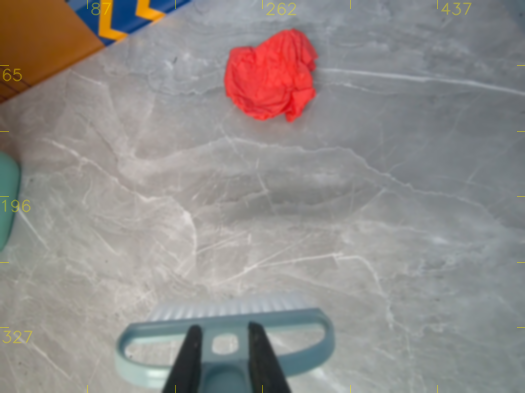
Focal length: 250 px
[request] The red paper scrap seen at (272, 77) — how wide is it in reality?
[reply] About 102 mm
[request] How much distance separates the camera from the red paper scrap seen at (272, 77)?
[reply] About 308 mm
